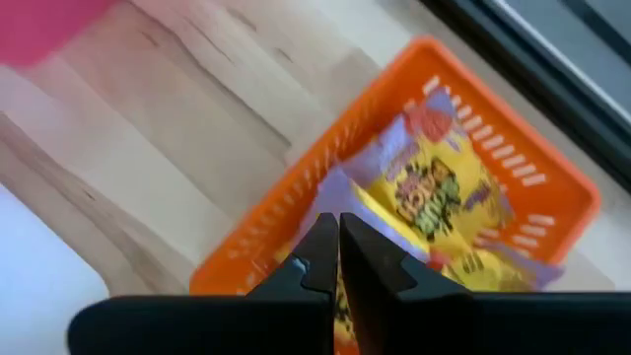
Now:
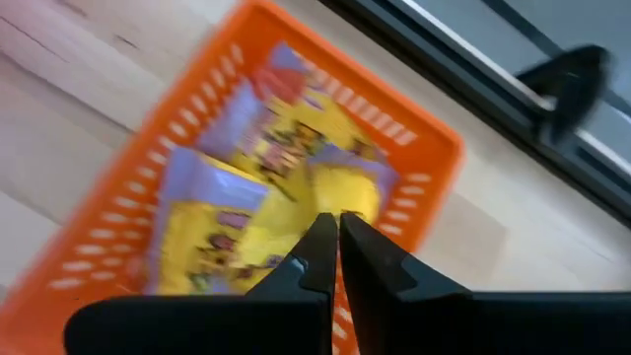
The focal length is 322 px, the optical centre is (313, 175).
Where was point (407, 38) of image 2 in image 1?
[540, 81]
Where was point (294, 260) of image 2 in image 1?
on the gripper
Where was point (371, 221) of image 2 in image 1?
[485, 251]
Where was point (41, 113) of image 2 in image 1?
[210, 107]
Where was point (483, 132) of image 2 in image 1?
[601, 182]
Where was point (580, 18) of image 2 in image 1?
out of view
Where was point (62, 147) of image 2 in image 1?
[221, 138]
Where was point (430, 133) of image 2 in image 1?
[563, 181]
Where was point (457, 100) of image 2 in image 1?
[579, 146]
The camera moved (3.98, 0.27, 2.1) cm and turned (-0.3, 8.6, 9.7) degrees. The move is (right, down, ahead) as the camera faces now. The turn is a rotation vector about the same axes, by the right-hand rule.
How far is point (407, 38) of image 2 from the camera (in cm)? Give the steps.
Same point in image 1: (540, 81)
Lens distortion: small
Without the rotation = (540, 81) rotated by (0.3, -8.6, -9.7) degrees = (458, 57)
Disparity in x = 458 - 407 = 51 px
Pixels from centre = 458 - 313 = 145 px
Depth = (focal length * move right - pixels from centre * move ahead) / disparity = (322 * 3.98 - 145 * 2.1) / 51 = (1281.56 - 304.5) / 51 = 977.06 / 51 = 19.2 cm
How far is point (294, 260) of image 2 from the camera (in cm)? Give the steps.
Same point in image 1: it moves with the camera, so can't triangulate
Depth ~ 7.1 cm
